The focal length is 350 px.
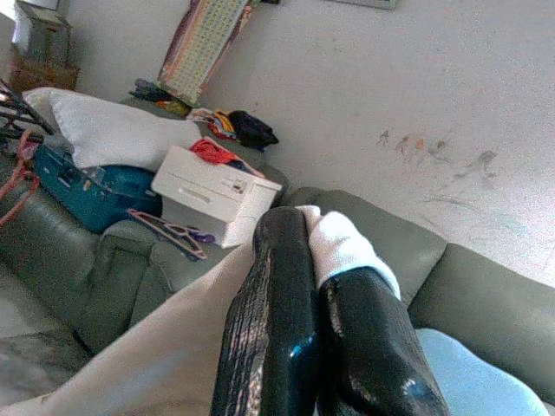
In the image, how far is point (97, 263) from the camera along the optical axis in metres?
1.174

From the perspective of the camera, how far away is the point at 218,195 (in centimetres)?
123.8

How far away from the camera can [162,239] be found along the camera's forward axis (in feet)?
3.727

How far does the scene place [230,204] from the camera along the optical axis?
1225 mm

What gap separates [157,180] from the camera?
128.4 cm

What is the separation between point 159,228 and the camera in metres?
1.182

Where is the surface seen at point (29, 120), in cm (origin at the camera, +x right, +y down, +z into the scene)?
(-66.6, -23.2, 92.1)

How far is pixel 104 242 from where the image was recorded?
1.158 meters

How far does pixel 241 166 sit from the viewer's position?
1.286 m

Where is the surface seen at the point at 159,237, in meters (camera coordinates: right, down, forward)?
(-0.391, 0.097, 1.140)

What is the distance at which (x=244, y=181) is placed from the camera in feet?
4.028
